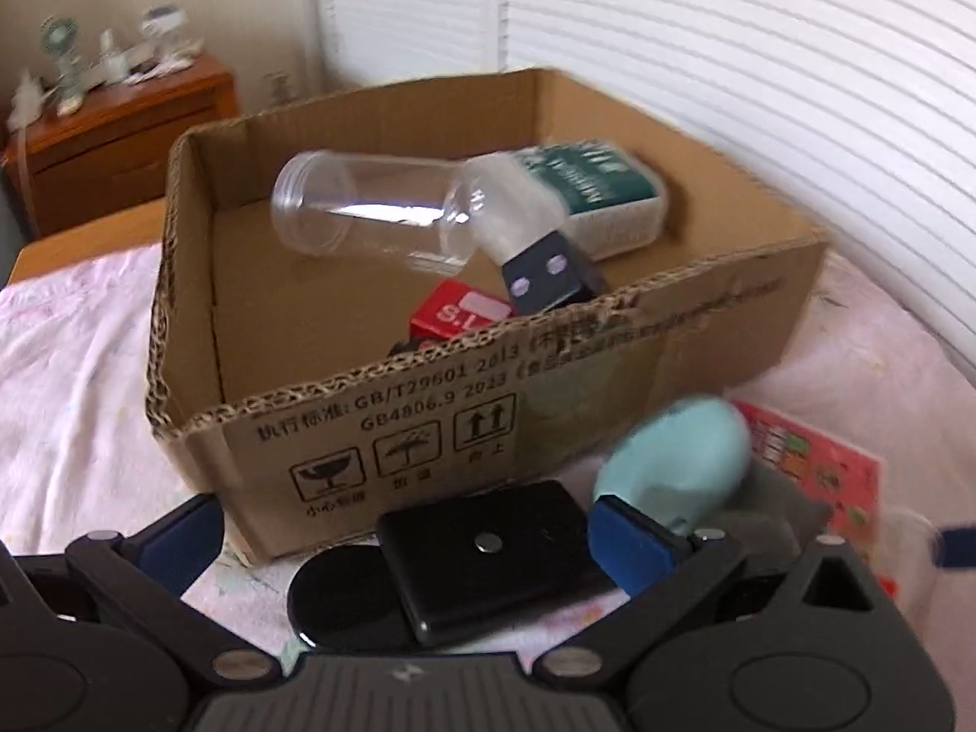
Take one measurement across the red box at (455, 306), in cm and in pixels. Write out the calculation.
True span ≈ 3.3 cm
Endpoints: (408, 323), (489, 295)
Apparent span = √((489 − 408)² + (323 − 295)²) = 86 px
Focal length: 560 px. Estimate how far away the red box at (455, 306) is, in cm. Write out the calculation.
Depth = focal length × true span ÷ apparent span = 560 × 3.3 ÷ 86 = 21.5 cm
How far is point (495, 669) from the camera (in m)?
0.06
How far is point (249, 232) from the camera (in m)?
0.31
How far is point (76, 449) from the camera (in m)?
0.22
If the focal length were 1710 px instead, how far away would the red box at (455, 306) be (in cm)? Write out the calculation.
Depth = focal length × true span ÷ apparent span = 1710 × 3.3 ÷ 86 = 65.6 cm
